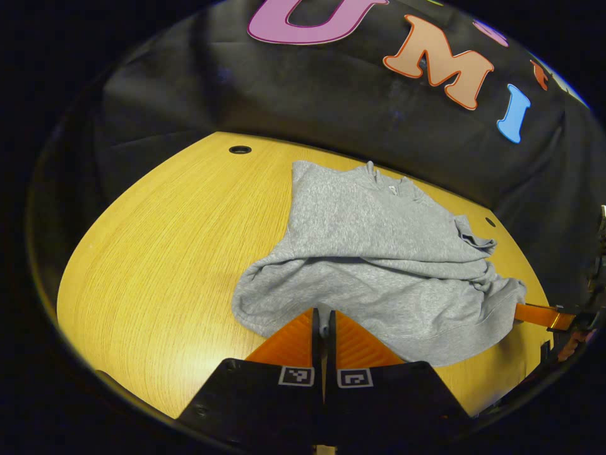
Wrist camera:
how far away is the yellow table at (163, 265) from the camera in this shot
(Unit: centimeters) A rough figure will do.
I'd say 18 centimeters.
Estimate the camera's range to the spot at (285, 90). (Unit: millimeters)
That's 381 millimeters.
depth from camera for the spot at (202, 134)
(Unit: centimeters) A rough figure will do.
It's roughly 48 centimeters from the lens.
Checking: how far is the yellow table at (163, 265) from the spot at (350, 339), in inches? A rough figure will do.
About 8 inches, straight-line.
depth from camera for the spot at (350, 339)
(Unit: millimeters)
The depth is 95 millimeters.
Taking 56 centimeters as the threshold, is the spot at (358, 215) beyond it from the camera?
no
